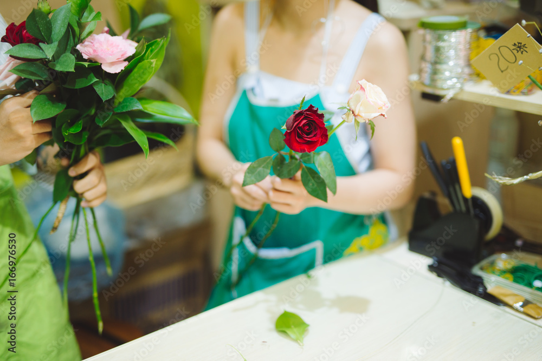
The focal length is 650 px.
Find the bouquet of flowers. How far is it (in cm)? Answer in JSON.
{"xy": [305, 147], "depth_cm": 91.2}
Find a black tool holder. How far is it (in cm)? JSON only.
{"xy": [445, 234], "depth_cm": 115.6}
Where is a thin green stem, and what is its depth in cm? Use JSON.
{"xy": [94, 277], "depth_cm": 104.9}
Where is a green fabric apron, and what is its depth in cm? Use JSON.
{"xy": [291, 230], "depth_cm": 127.4}
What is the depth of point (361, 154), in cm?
121.8
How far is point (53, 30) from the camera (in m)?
0.92
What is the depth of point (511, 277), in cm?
109.7
